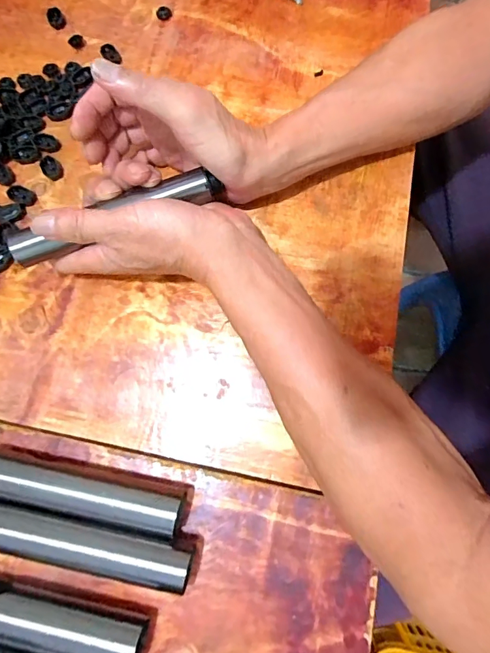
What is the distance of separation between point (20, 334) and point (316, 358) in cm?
22.7

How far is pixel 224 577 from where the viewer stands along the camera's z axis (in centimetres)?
29.7

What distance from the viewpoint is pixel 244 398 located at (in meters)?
0.314

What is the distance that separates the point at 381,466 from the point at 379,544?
0.037 metres

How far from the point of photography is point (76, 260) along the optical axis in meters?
0.298

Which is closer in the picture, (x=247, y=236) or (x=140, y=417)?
(x=247, y=236)

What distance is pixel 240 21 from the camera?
1.180 ft

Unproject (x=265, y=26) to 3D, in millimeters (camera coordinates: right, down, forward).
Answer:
(19, -293, 356)

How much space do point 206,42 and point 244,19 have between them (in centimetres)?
4.6

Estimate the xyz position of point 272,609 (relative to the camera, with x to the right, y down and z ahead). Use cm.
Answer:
(1.9, 17.1, 29.2)

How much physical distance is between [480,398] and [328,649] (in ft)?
0.870

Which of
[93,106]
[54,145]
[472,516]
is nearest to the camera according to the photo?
[472,516]

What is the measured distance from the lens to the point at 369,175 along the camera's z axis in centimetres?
32.9

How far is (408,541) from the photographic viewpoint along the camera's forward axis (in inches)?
8.90

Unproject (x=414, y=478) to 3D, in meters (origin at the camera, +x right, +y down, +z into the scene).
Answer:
(0.092, 0.079, 0.232)

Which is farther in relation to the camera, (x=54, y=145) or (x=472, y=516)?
(x=54, y=145)

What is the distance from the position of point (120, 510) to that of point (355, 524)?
0.478ft

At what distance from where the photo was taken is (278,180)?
0.958 ft

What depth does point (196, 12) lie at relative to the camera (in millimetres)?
365

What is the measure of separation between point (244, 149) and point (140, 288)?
13.6 centimetres

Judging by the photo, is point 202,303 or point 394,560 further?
point 202,303

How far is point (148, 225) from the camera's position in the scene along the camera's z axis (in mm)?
257

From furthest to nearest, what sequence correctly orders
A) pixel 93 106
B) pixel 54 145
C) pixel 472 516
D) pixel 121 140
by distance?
1. pixel 54 145
2. pixel 121 140
3. pixel 93 106
4. pixel 472 516
